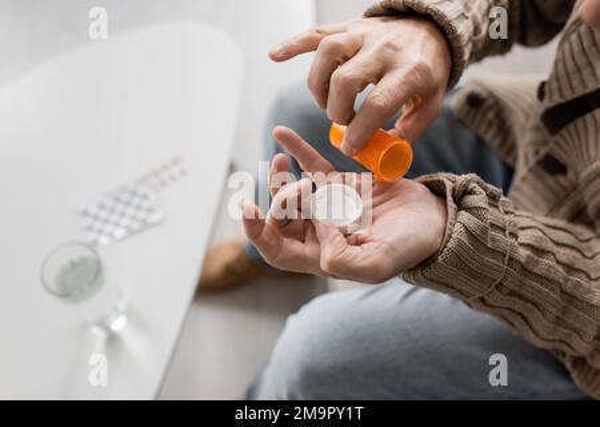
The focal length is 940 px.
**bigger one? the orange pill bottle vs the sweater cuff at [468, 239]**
The sweater cuff comes out bigger.

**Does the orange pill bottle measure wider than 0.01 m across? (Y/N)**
Y

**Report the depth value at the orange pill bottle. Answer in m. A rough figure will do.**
Approximately 0.74 m.

